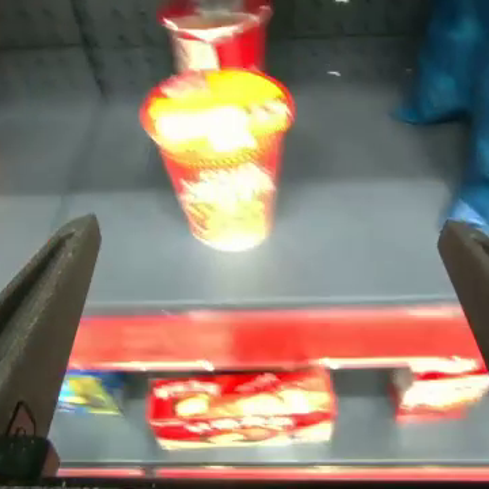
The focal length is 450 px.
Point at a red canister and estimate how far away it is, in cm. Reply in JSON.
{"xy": [218, 27], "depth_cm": 40.2}
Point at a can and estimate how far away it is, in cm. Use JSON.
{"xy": [218, 114], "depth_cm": 28.7}
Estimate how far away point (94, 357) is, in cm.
33.0
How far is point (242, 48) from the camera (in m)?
0.408
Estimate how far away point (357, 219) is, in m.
0.365
